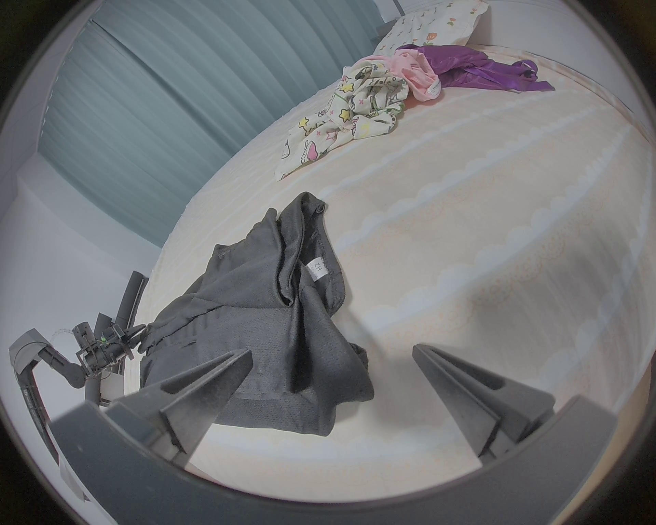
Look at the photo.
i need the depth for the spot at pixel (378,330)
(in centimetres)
10.8 cm.
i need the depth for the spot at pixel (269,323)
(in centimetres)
14.8 cm.
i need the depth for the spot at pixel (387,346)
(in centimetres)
10.0 cm.
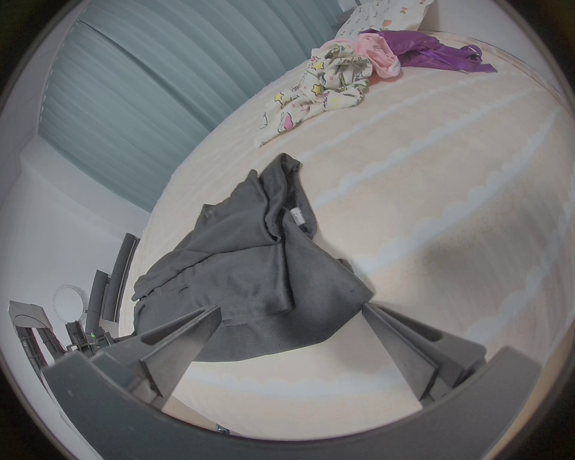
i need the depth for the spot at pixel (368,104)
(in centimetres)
17.7 cm.
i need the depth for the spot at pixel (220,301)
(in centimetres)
15.0 cm.
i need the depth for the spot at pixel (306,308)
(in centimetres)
10.7 cm.
